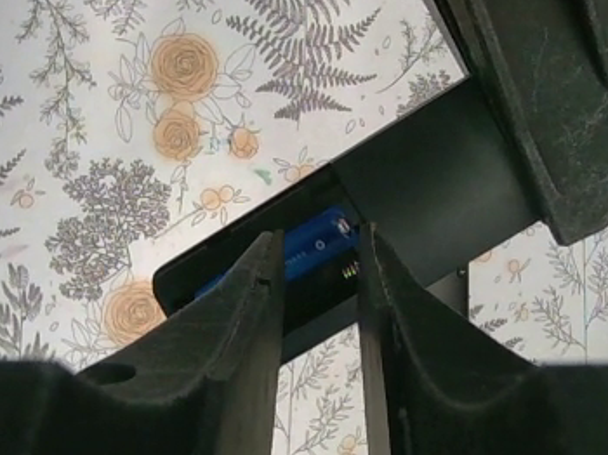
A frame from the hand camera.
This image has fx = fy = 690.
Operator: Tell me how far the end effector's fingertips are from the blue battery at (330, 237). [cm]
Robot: approximately 0.9 cm
